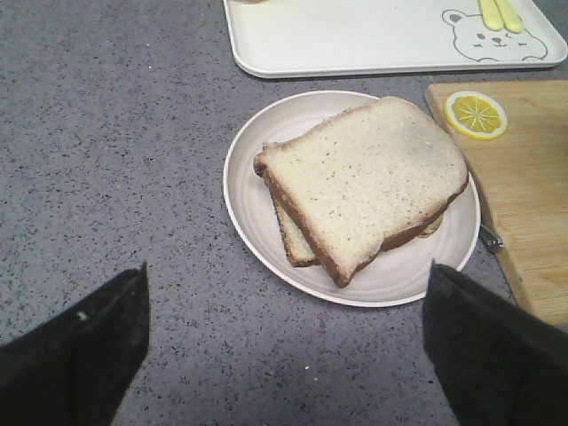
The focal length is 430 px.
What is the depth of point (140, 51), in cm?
42.4
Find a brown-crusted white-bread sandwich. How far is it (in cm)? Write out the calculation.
Position in the image: (361, 182)
Opposite edges: (328, 120), (411, 238)
Span in pixels = sqrt((411 - 328)^2 + (238 - 120)^2) = 144 px
True span ≈ 10.6 cm
Distance = focal length * true span / span in pixels = 430 * 10.6 / 144 = 31.7 cm
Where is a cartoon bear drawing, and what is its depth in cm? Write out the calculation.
Position in the image: (480, 43)
Opposite edges: (453, 30), (542, 58)
Span in pixels = sqrt((542 - 453)^2 + (58 - 30)^2) = 93 px
True span ≈ 10.0 cm
Distance = focal length * true span / span in pixels = 430 * 10.0 / 93 = 46.2 cm
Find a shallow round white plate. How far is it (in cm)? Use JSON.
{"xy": [395, 280], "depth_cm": 31.6}
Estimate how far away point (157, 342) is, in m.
0.28
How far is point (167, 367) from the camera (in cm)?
27.1
